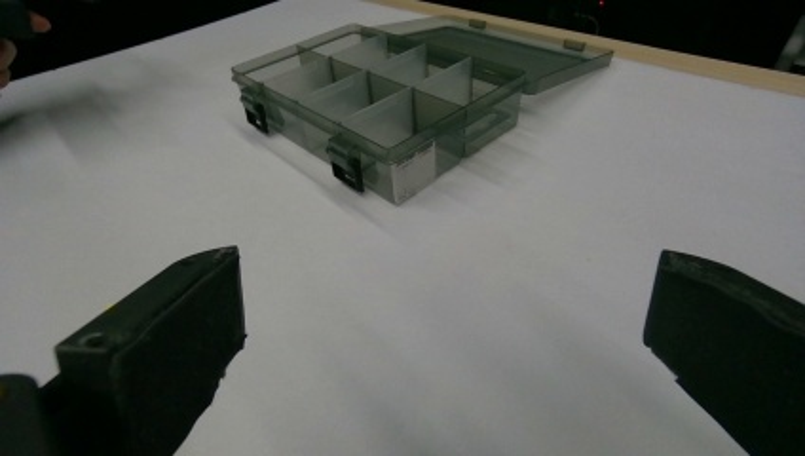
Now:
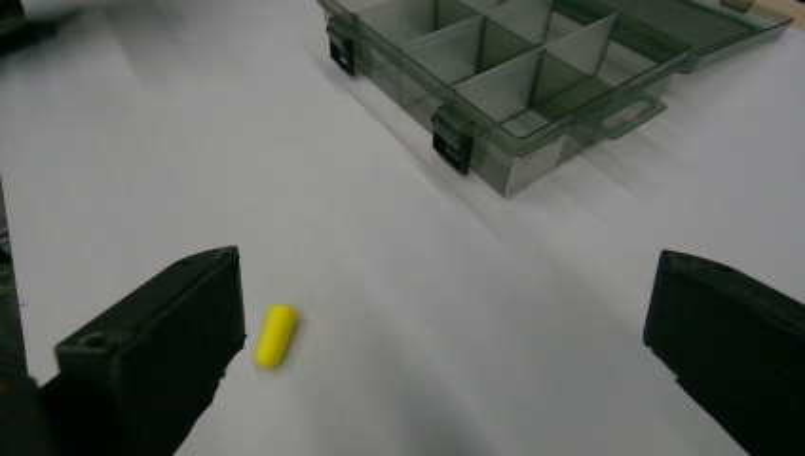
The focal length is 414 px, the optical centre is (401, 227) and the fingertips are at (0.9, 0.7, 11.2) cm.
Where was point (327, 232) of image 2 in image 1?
[247, 256]
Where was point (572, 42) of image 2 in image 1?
[438, 81]
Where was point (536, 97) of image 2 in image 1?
[419, 126]
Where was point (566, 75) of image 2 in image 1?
[441, 107]
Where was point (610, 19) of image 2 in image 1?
[466, 62]
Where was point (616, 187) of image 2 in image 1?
[487, 184]
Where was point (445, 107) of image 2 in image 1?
[334, 138]
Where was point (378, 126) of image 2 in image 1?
[290, 169]
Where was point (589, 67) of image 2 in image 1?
[462, 100]
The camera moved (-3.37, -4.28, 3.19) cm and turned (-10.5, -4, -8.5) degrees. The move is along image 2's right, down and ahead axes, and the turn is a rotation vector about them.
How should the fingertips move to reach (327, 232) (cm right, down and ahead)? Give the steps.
Same point in image 1: (247, 256)
Lens distortion: small
Without the rotation = (247, 256) rotated by (10.5, 4, 8.5) degrees = (281, 160)
Shift in y = 160 - 232 = -72 px
Pixels from centre = 160 - 227 = -67 px
Depth = (focal length × move down - pixels from centre × move ahead) / shift = (414 × (-4.28) - (-67) × 3.19) / (-72) = (-1771.92 - (-213.73)) / (-72) = -1558.19 / (-72) = 21.6 cm
Right of the camera = (x - centre x) × depth / focal length = (327 - 401) × 21.6 / 414 = -3.9 cm
Down from the camera = (y - centre y) × depth / focal length = (232 - 227) × 21.6 / 414 = 0.3 cm
From the fingertips = (right, down, depth) - fingertips = (-3.9, 0.3, 21.6) - (0.9, 0.7, 11.2) = (-4.8, -0.4, 10.4) cm
Between the fingers? no
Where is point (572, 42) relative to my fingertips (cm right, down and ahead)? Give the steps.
Same point in image 1: (438, 81)
Lens distortion: small
Without the rotation = (438, 81) rotated by (10.5, 4, 8.5) degrees = (501, -3)
Shift in x = 501 - 572 = -71 px
Pixels from centre = 501 - 401 = 100 px
Depth = (focal length × move right - pixels from centre × move ahead) / shift = (414 × (-3.37) - 100 × 3.19) / (-71) = (-1395.18 - 319) / (-71) = -1714.18 / (-71) = 24.1 cm
Right of the camera = (x - centre x) × depth / focal length = (572 - 401) × 24.1 / 414 = 10.0 cm
Down from the camera = (y - centre y) × depth / focal length = (42 - 227) × 24.1 / 414 = -10.8 cm
From the fingertips = (right, down, depth) - fingertips = (10.0, -10.8, 24.1) - (0.9, 0.7, 11.2) = (9.1, -11.5, 12.9) cm
Between the fingers? no
